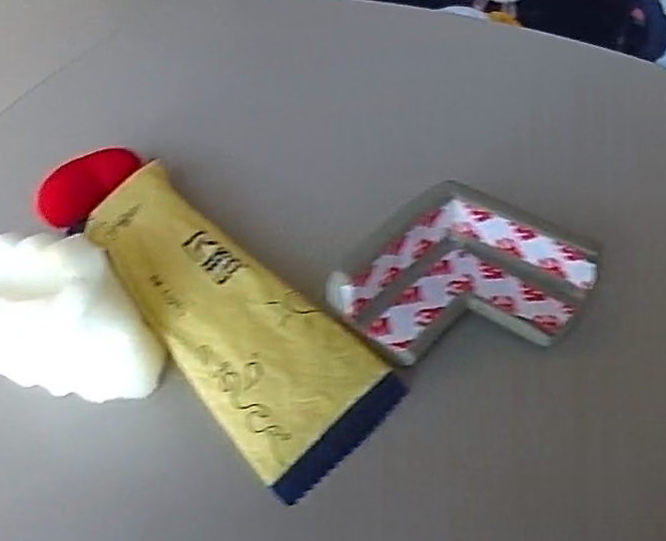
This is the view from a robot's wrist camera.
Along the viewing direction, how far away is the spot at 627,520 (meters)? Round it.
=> Approx. 0.14 m
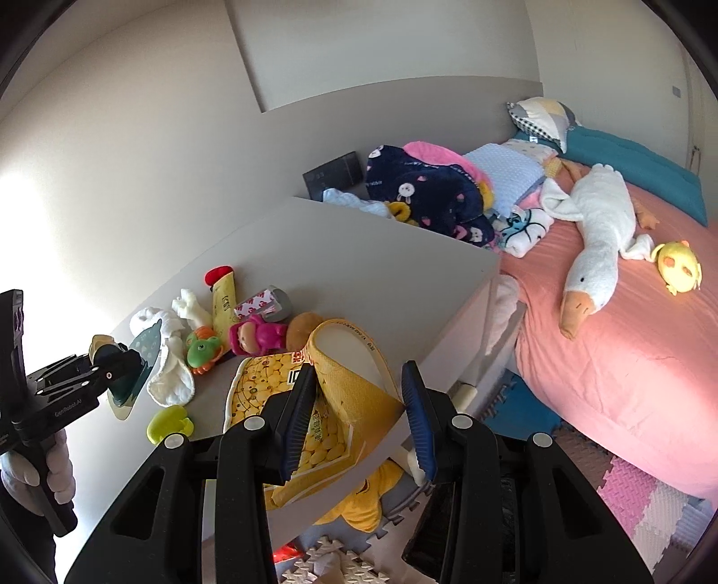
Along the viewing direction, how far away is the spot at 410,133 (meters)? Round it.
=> Approx. 0.75 m
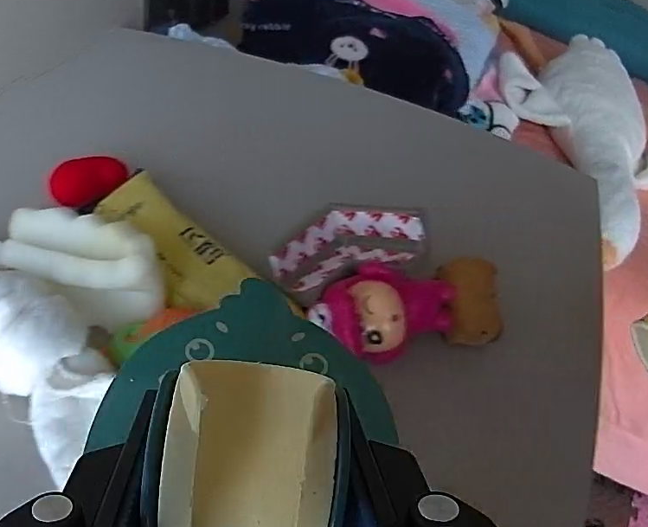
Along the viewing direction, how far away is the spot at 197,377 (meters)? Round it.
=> Approx. 0.09 m
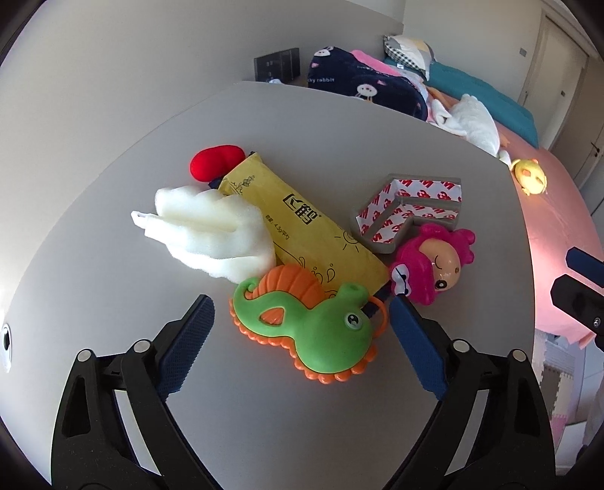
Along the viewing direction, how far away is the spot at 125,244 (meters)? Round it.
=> Approx. 0.15 m
